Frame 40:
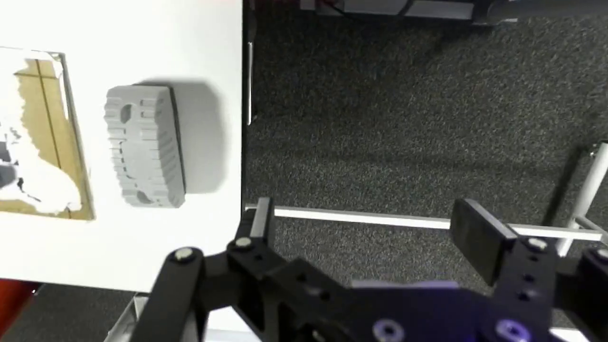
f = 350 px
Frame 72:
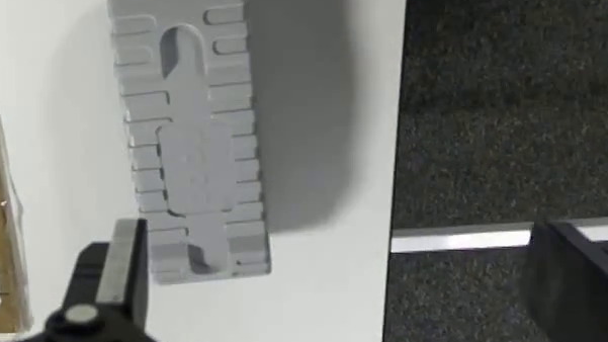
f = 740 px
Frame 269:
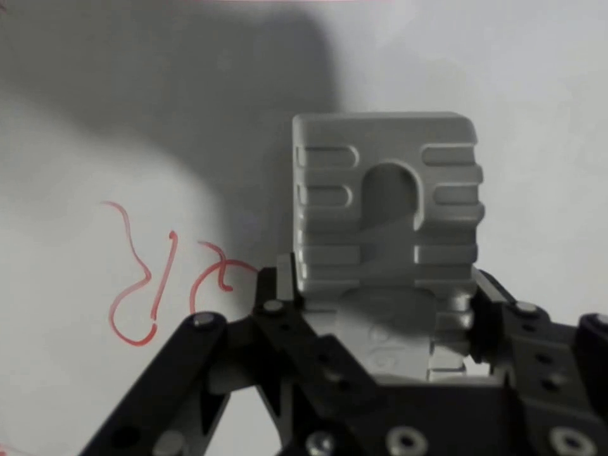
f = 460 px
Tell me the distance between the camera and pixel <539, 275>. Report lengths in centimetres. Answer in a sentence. Judging by eye, pixel <539, 275> is 25.8 cm from the camera.
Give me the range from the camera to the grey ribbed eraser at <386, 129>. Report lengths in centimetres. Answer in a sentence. The grey ribbed eraser at <386, 129> lies at roughly 13.4 cm from the camera.
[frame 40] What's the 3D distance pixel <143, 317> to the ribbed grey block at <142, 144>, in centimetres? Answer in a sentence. The real-world distance between pixel <143, 317> and the ribbed grey block at <142, 144> is approximately 28.0 cm.
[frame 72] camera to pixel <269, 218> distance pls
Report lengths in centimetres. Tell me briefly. The range from the camera to pixel <269, 218> is 36.1 cm.
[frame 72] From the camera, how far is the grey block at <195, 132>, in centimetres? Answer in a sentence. The photo places the grey block at <195, 132> at a depth of 27.6 cm.
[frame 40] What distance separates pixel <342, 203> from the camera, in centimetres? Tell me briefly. Looking through the camera, pixel <342, 203> is about 128.0 cm away.
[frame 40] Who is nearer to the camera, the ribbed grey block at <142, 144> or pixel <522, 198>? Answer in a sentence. Comparing the ribbed grey block at <142, 144> and pixel <522, 198>, the smaller distance from the camera belongs to the ribbed grey block at <142, 144>.
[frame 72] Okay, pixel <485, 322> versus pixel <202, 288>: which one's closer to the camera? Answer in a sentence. When pixel <485, 322> and pixel <202, 288> are compared by distance to the camera, the closer is pixel <202, 288>.
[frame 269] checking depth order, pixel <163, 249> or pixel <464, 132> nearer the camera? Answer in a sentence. Comparing how far pixel <163, 249> and pixel <464, 132> are from the camera, the nearer is pixel <464, 132>.
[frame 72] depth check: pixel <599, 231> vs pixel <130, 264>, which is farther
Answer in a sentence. Between pixel <599, 231> and pixel <130, 264>, the one lying at greater depth is pixel <599, 231>.
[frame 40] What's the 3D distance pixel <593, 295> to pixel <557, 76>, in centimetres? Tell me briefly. Straight-line distance, pixel <593, 295> to pixel <557, 76>: 122.2 cm.
